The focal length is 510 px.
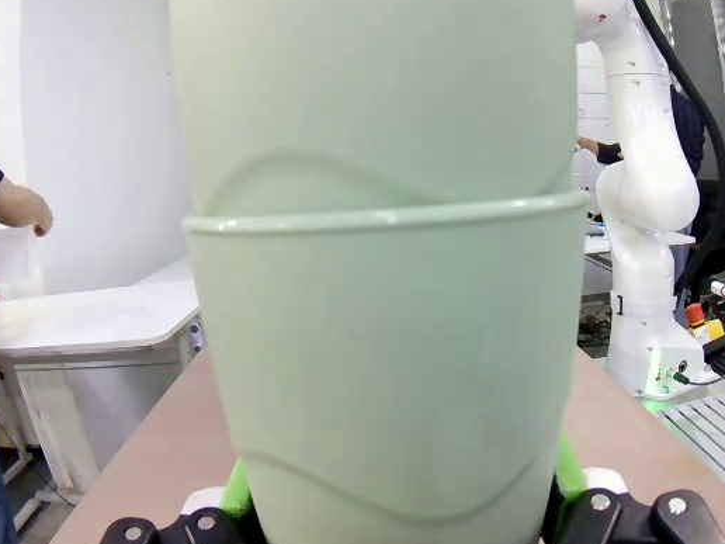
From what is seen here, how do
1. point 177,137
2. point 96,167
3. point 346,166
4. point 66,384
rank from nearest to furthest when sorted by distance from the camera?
1. point 346,166
2. point 66,384
3. point 96,167
4. point 177,137

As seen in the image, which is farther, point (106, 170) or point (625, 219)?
point (106, 170)

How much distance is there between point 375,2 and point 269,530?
0.10 meters

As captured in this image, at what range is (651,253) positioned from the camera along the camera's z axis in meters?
0.75

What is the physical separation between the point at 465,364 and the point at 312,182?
0.109 feet

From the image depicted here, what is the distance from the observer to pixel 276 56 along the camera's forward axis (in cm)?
6.2

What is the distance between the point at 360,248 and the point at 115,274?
2495 mm

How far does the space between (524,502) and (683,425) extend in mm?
782

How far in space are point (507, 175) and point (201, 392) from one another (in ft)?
2.22

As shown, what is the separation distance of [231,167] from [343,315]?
0.086ft

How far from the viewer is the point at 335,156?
64mm

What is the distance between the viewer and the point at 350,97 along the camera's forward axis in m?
0.06

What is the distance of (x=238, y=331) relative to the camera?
0.08 meters

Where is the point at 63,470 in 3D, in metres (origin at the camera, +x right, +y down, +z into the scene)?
(-1.318, 0.862, 1.853)

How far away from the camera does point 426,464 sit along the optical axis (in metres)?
0.07

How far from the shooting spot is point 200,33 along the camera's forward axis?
6.6cm

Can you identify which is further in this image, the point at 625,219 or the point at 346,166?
the point at 625,219

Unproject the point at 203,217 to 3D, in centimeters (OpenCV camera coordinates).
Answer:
(-2.4, -0.8, 7.5)

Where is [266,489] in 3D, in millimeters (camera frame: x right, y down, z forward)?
(-18, 40, 87)

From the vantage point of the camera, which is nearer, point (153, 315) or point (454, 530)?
point (454, 530)

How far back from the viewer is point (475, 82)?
0.06 m

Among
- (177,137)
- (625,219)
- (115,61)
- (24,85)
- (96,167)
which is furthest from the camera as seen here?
(177,137)

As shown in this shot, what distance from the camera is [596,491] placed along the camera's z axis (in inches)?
3.68
